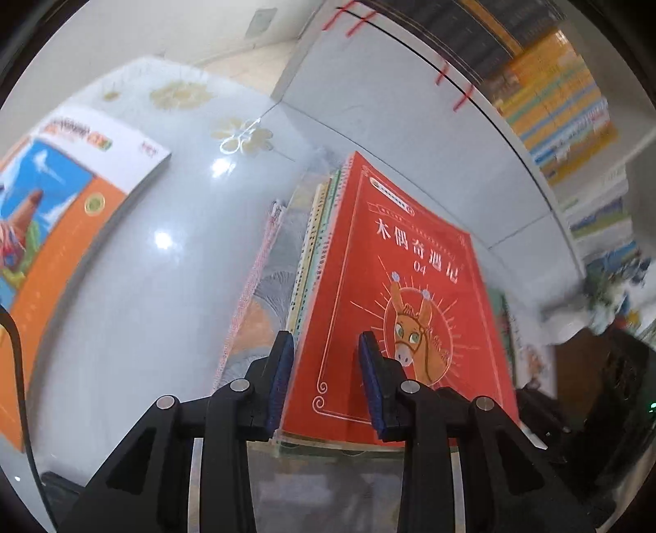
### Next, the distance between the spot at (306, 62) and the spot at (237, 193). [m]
0.214 m

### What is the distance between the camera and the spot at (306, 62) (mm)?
242 mm

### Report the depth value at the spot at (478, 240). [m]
0.431 m

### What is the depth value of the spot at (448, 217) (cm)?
38.8 cm

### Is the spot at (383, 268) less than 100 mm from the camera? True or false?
false

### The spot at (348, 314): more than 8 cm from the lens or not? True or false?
true

